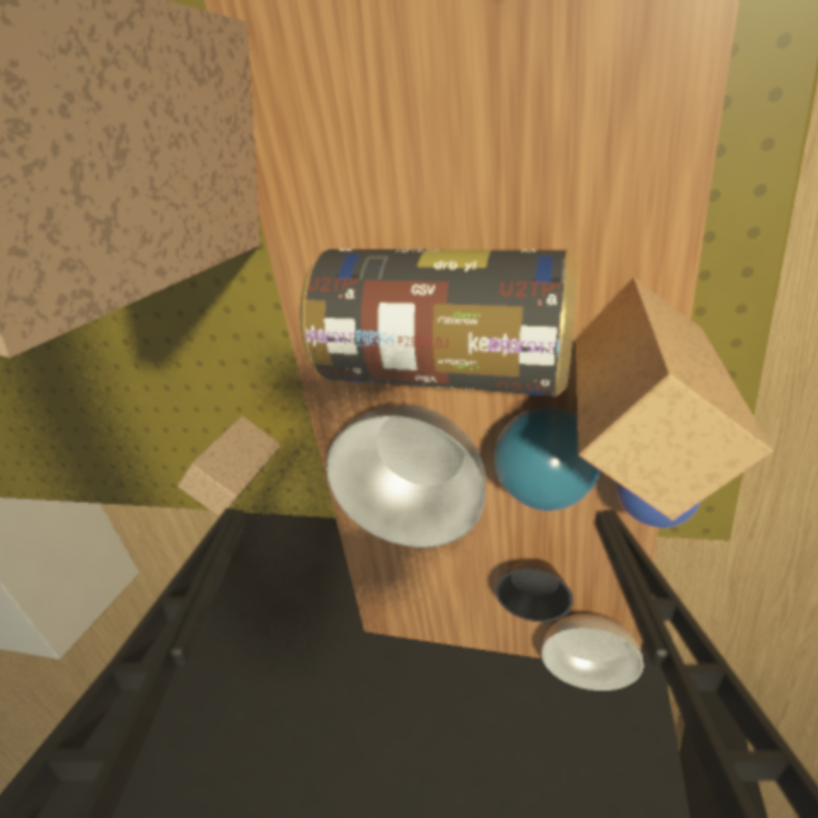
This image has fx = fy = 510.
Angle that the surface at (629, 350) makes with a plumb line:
0°
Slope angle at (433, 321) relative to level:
20°
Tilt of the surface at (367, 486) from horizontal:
60°
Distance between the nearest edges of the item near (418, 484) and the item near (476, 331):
1.8cm
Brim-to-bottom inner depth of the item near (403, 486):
3.7cm
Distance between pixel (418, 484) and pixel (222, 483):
12.3cm
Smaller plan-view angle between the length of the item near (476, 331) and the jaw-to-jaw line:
3°
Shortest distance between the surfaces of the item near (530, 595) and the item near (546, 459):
6.8cm
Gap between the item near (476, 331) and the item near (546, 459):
1.8cm
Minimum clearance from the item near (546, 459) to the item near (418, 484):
0.7cm
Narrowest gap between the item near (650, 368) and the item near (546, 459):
2.6cm
